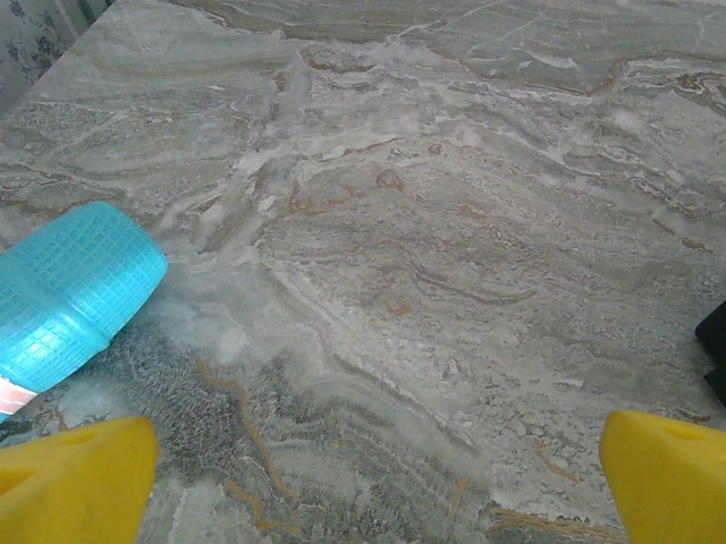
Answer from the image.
Does point (546, 419) fall at a range of less than 6 centimetres from the camera?
a. No
b. Yes
a
How far is point (421, 265) to point (613, 519)?
a. 5.5 centimetres
b. 10.9 centimetres
b
Compare the depth of point (135, 317) and point (220, 153); which is closer to the camera?
a. point (220, 153)
b. point (135, 317)
b
what depth is point (328, 485) at
a. 9.5 centimetres
b. 4.4 centimetres
c. 13.9 centimetres
d. 6.4 centimetres
c
From the camera, how far is point (421, 265)?
a. 19.0 centimetres
b. 11.3 centimetres
a
How do point (613, 519) and point (568, 120) compare, which is closer to the camera?
a. point (613, 519)
b. point (568, 120)
a
Distance, point (135, 317) to point (328, 485)?
a. 6.4 centimetres
b. 16.5 centimetres
c. 10.2 centimetres
c
